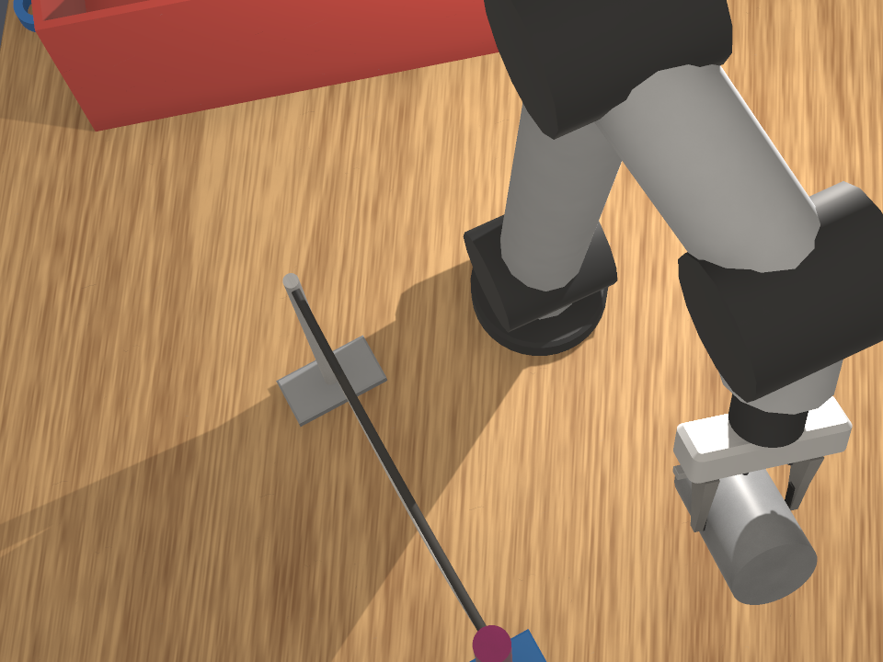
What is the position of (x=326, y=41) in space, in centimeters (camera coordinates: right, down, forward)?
(-11.6, -29.0, 160.5)

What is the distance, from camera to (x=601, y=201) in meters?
1.222

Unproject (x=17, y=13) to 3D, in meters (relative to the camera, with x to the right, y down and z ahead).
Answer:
(-0.454, -0.341, 1.718)

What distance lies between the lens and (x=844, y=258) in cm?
96.6

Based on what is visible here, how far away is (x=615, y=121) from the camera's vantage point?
938 millimetres

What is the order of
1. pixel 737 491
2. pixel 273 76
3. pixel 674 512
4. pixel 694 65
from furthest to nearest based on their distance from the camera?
pixel 273 76 > pixel 674 512 > pixel 737 491 > pixel 694 65

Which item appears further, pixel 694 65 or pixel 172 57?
pixel 172 57

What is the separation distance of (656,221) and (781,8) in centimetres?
27.8

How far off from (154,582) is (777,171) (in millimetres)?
825

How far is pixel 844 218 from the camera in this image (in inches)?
38.48

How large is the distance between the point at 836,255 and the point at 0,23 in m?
1.831

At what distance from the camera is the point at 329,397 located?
5.162 ft

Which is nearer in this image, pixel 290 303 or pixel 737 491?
pixel 737 491

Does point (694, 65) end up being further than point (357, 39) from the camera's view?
No

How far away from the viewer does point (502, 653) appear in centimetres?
117.3

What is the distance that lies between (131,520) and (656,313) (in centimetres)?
55.5

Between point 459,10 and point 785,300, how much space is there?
0.728 metres

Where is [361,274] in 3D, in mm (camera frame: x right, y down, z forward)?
(-81, -57, 1627)

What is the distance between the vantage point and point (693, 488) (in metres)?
1.130

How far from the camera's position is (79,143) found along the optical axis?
1688 millimetres

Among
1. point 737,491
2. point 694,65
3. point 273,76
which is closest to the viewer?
point 694,65

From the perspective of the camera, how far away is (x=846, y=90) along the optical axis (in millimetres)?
1664

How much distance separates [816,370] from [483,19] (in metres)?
0.739
